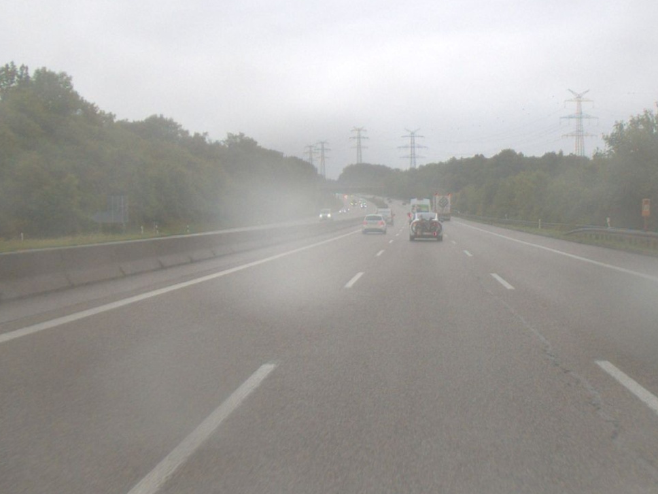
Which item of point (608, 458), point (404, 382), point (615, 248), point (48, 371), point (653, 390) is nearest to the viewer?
point (608, 458)

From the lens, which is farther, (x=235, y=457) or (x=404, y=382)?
(x=404, y=382)

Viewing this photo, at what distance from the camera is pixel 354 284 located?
81.8 feet

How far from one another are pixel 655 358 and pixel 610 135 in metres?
62.9

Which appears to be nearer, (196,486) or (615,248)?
(196,486)

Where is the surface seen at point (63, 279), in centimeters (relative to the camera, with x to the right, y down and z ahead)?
(-541, 63, 2324)

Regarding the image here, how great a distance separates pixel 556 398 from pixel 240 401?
2670 millimetres

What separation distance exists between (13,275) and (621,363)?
12.5 meters

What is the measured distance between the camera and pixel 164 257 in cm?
3221

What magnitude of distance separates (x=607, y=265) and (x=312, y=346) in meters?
22.3

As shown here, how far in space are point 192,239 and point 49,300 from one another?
1540 centimetres

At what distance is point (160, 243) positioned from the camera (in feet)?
105

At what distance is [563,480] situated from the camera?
6.36 meters

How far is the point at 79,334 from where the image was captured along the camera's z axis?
1468cm

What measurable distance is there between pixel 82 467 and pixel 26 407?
2.45m

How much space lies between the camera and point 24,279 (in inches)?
836

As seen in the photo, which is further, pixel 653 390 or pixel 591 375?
pixel 591 375

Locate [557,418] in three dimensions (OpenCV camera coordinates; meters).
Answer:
(1.77, 1.27, 8.43)

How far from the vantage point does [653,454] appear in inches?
278

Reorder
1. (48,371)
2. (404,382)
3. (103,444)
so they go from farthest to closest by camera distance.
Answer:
(48,371) > (404,382) > (103,444)

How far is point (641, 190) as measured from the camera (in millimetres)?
62634

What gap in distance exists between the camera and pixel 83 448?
24.8 feet

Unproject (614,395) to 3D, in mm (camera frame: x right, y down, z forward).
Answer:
(2483, 1234, 9383)
